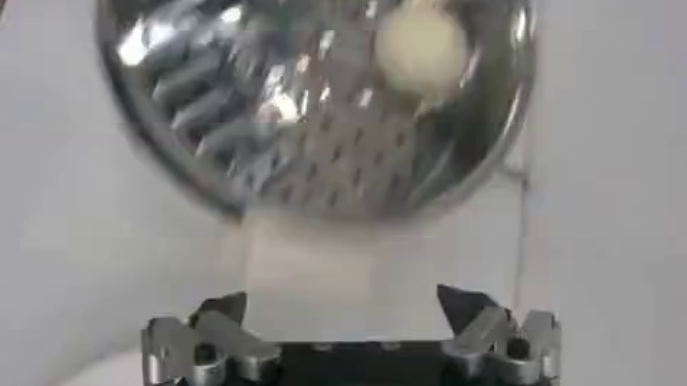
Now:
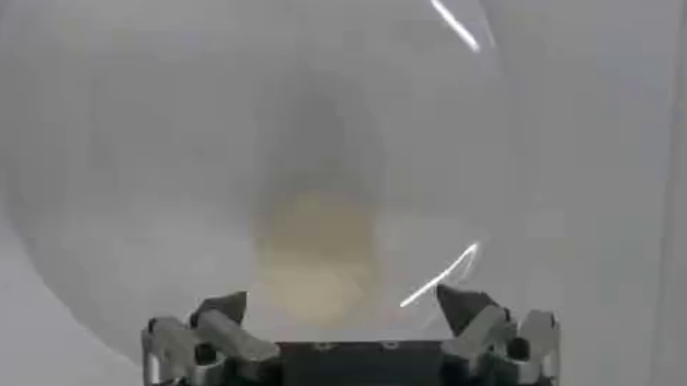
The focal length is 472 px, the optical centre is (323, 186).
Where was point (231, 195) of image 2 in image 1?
out of view
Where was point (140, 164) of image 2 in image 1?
out of view
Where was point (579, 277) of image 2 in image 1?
out of view
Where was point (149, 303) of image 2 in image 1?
out of view
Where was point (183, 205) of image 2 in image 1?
out of view
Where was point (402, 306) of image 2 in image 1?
out of view
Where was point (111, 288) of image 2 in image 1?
out of view
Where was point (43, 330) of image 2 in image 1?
out of view
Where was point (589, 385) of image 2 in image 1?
out of view
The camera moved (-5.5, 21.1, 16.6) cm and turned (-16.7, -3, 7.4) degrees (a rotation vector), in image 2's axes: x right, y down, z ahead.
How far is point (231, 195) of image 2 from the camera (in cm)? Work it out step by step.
Same point in image 1: out of view, so can't triangulate
Depth by eye ≈ 29.1 cm
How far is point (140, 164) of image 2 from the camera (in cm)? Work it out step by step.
Same point in image 1: out of view, so can't triangulate
Depth by eye ≈ 27.2 cm
